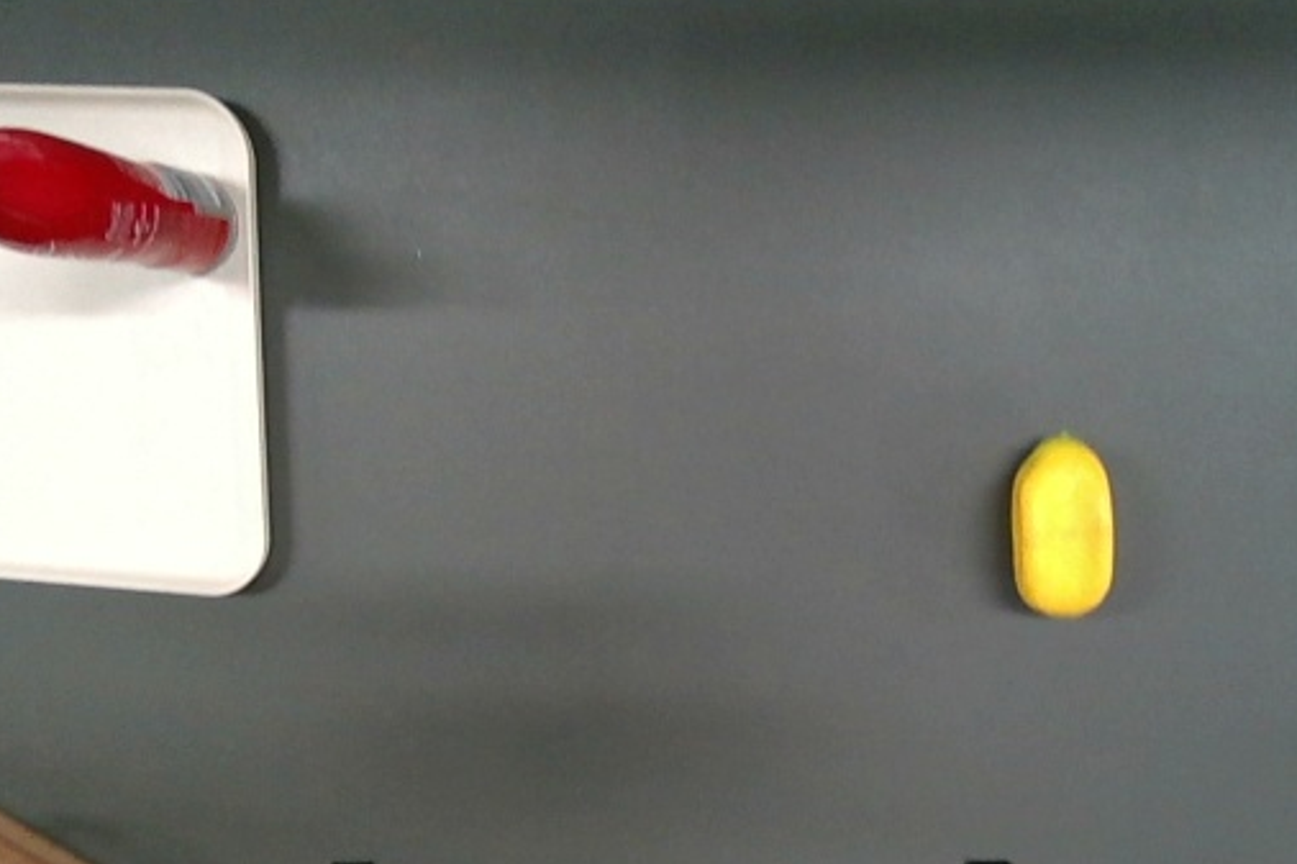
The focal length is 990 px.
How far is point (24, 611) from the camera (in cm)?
57.7
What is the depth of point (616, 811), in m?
0.56
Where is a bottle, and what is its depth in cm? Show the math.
Position in the image: (73, 193)
Edge pixels: (46, 255), (74, 143)
Apparent span = √((74 − 46)² + (255 − 143)²) = 115 px
Real span ≈ 4.9 cm
Distance = focal length × real span ÷ apparent span = 990 × 4.9 ÷ 115 = 42.2 cm
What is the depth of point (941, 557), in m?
0.51
